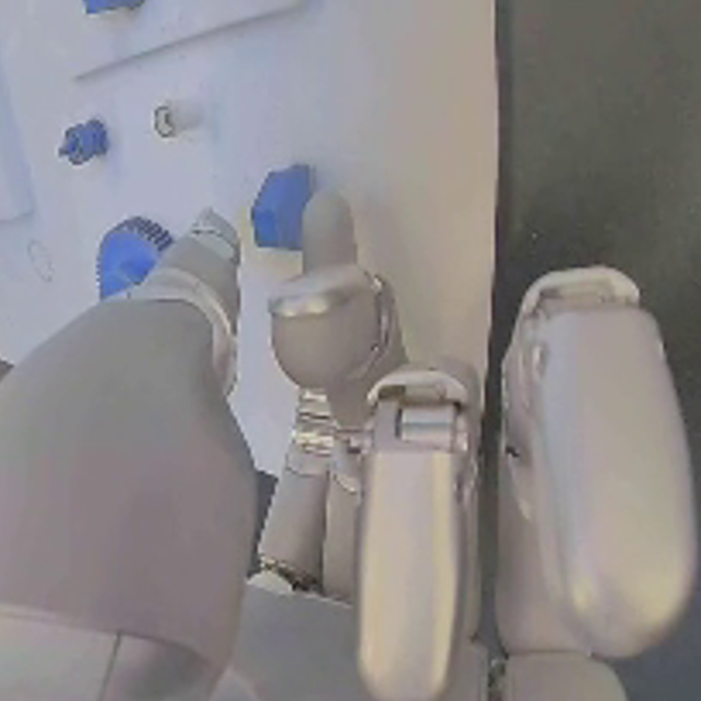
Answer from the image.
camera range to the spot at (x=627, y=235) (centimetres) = 12
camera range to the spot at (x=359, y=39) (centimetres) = 12
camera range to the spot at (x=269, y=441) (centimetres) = 21
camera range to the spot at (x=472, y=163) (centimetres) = 13
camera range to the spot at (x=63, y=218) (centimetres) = 21
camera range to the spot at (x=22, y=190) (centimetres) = 21
